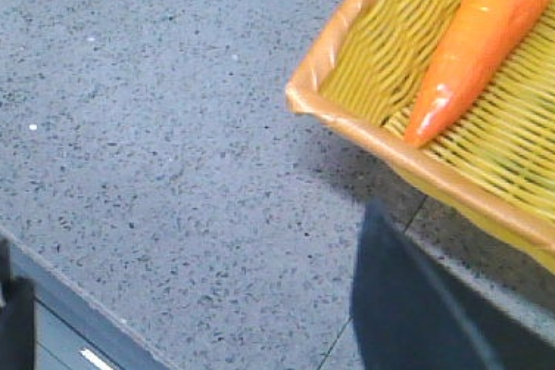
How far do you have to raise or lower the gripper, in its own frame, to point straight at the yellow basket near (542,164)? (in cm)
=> 8.5 cm down
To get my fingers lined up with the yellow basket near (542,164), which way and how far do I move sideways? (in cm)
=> 16.9 cm right
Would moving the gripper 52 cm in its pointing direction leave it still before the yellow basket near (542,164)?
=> No
